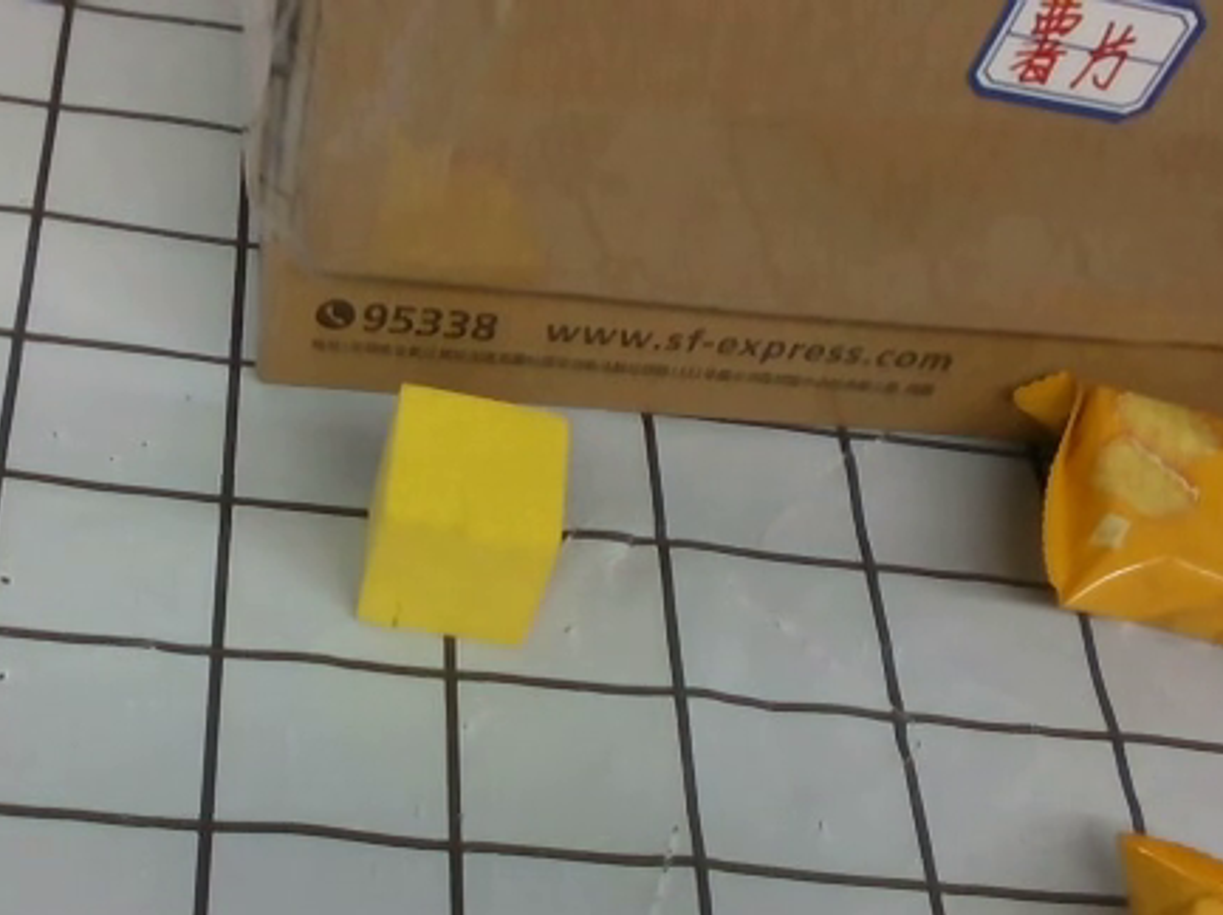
depth from camera for the yellow snack packet located at [1162, 535]
A rough figure will do.
=> 371 millimetres.
Not the length, the width: how wide is the yellow cube located at [467, 515]? A rough figure will do.
=> 37 millimetres.
Tell me the distance from the viewpoint to the yellow cube located at [467, 515]. A rough figure will do.
=> 335 millimetres.
